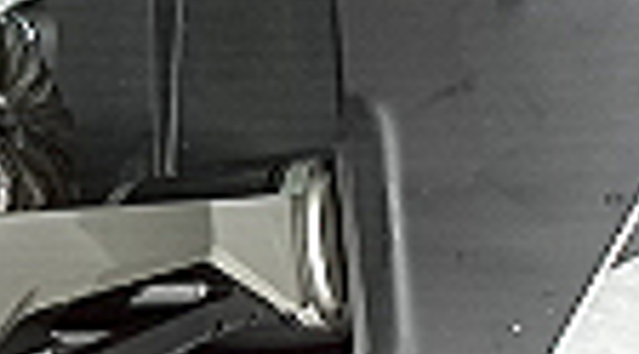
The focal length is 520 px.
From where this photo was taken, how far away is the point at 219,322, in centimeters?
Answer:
26.4 cm
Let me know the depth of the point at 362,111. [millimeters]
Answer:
404 mm
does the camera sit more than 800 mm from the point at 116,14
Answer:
No
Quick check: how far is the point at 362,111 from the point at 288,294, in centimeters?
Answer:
16.1 cm
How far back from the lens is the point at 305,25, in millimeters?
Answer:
472 mm
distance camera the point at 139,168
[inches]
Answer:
19.0 in
